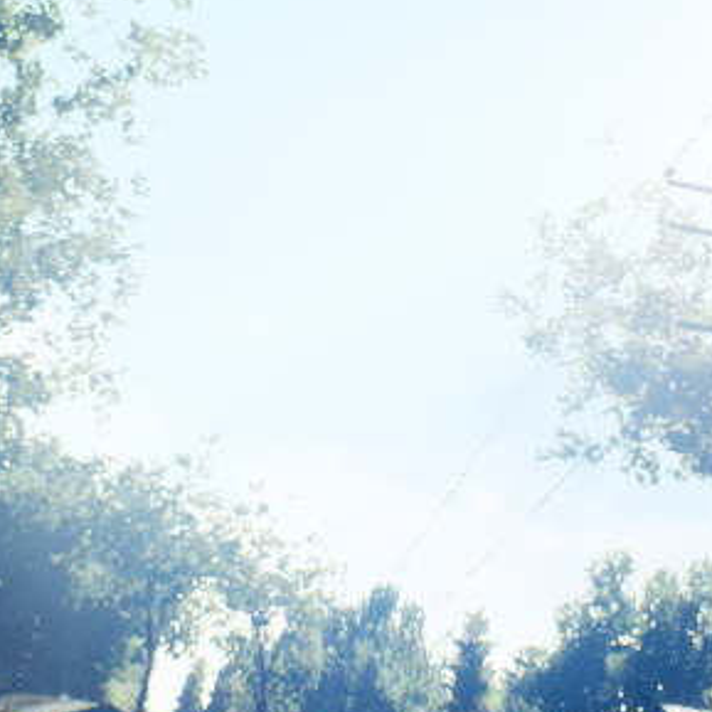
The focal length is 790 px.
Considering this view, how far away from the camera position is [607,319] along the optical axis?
22.9 m

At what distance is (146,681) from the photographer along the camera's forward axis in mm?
61111

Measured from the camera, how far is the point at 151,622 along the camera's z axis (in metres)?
62.0

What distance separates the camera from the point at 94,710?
8400 centimetres

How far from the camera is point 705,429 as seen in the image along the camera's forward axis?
61.8 ft

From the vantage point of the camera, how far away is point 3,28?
17047mm

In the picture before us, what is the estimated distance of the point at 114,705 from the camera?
8387 cm
